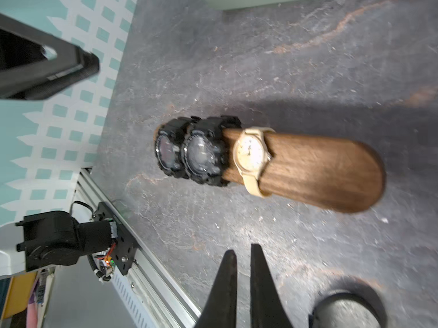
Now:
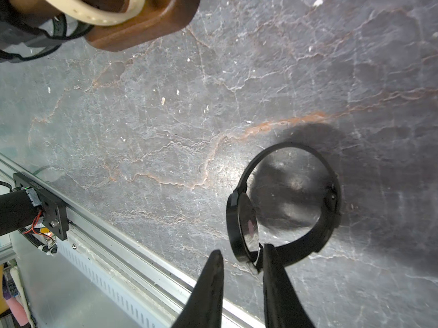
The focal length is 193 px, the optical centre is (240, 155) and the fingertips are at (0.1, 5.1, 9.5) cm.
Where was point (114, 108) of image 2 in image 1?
[217, 203]
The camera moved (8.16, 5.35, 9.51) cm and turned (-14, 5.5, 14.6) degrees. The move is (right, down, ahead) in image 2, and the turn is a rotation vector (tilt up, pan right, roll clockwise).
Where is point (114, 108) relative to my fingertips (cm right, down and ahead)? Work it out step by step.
Same point in image 1: (217, 203)
Lens distortion: small
Corrected for the turn = (217, 203) rotated by (14, -5.5, -14.6) degrees = (206, 162)
Parallax in x = 206 - 114 = 92 px
Pixels from centre = 206 - 240 = -34 px
Depth = (focal length × move right - pixels from centre × move ahead) / parallax = (193 × 8.16 - (-34) × 9.51) / 92 = (1574.88 - (-323.34)) / 92 = 1898.22 / 92 = 20.6 cm
Right of the camera ≈ -13.5 cm
Down from the camera ≈ -4.7 cm
From the fingertips = (right, down, depth) - fingertips = (-13.5, -4.7, 20.6) - (0.1, 5.1, 9.5) = (-13.6, -9.8, 11.1) cm
Between the fingers? no
